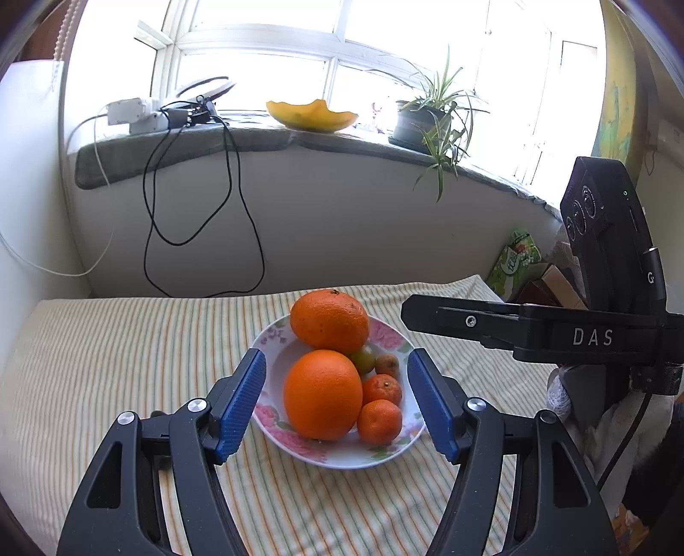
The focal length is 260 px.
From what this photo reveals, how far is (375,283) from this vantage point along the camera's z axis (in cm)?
66.5

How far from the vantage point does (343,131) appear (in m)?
0.503

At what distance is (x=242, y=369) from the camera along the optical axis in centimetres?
9.8

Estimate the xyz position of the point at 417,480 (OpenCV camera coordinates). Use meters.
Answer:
(0.071, 0.173, 0.178)

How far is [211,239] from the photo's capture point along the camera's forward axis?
452 mm

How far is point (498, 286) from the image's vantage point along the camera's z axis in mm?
785

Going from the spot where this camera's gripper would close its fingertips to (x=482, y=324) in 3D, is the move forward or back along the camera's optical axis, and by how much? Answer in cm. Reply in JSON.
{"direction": "back", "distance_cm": 3.5}

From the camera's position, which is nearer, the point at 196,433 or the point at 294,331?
the point at 196,433

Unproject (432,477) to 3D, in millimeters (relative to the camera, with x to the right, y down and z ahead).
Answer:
(86, 174, 179)

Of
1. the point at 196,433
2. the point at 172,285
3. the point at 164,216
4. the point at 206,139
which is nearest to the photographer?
the point at 196,433

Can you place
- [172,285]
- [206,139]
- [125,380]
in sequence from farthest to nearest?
1. [172,285]
2. [206,139]
3. [125,380]

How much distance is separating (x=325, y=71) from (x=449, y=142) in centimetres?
90.5

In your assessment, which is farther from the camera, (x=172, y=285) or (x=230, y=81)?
(x=230, y=81)

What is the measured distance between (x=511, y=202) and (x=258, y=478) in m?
0.856

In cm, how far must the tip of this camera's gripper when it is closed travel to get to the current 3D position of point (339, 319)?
8.9

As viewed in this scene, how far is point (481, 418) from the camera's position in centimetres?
6.7

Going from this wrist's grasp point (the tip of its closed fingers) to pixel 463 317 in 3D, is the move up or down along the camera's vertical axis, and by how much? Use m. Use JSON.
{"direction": "up", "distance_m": 0.021}

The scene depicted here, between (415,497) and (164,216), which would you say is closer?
(415,497)

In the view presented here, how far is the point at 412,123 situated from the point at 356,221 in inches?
10.34

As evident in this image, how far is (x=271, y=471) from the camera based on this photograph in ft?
0.561

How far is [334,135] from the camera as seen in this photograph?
0.419 m

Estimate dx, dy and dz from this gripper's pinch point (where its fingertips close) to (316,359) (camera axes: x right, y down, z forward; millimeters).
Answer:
(-16, 23, 67)

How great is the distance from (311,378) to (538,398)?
318 millimetres

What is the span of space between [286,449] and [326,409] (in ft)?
0.147

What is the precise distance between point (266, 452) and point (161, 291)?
17.54 inches

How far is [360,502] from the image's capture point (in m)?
0.158

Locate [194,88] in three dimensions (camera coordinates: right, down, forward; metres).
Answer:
(-0.480, -0.662, 0.603)
